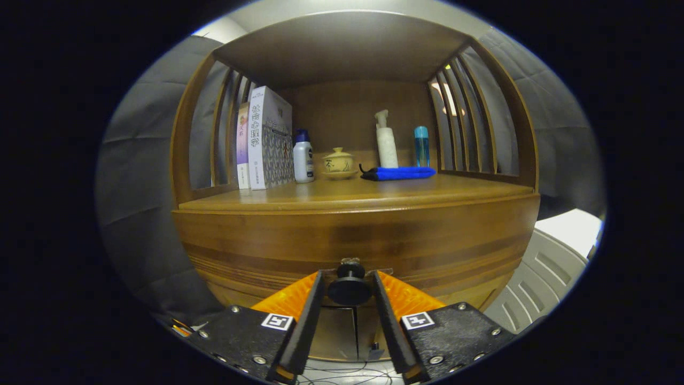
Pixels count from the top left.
3D dist point (438,199) to point (261,183) ... 29.4 cm
the round dark drawer knob at pixel (350,289) range from camera ... 12.3 cm
real distance the round dark drawer knob at pixel (350,289) to point (405,169) ... 29.2 cm
depth reading for point (329,96) ... 45.3 cm
